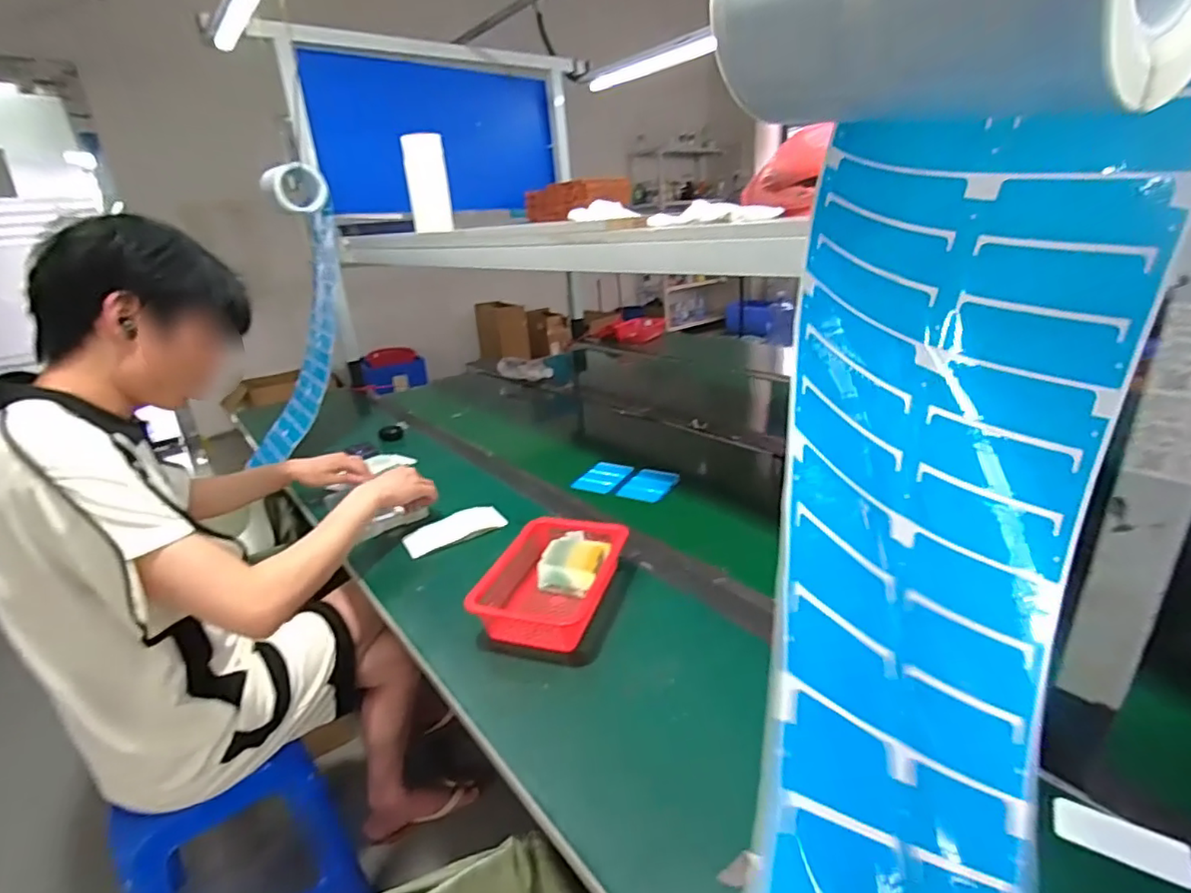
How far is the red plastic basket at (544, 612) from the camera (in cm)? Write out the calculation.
Opposite edges: (577, 519), (510, 646)
True span ≈ 19.6 cm
Span in the image = √((577 − 510)² + (646 − 519)²) = 144 px
Focal length ≈ 580 px
Depth = focal length × true span ÷ span in the image = 580 × 19.6 ÷ 144 = 78.9 cm
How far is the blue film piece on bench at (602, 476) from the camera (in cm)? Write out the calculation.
Opposite edges: (571, 486), (634, 469)
True span ≈ 13.2 cm
Span in the image = √((634 − 571)² + (486 − 469)²) = 65 px
Depth = focal length × true span ÷ span in the image = 580 × 13.2 ÷ 65 = 117.8 cm
